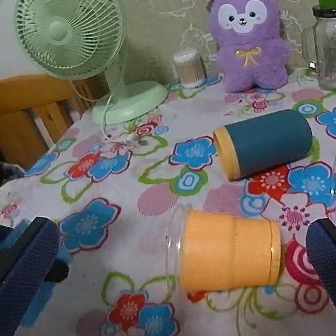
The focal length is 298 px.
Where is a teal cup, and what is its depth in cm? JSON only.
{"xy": [262, 144], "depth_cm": 31.7}
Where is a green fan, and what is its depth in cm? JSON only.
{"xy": [73, 37], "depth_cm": 46.0}
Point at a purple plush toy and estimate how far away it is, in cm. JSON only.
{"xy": [250, 35], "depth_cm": 49.3}
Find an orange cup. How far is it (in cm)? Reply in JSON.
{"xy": [226, 257], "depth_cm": 19.4}
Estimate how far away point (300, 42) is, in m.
0.56
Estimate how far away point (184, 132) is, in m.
0.48
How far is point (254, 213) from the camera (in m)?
0.29
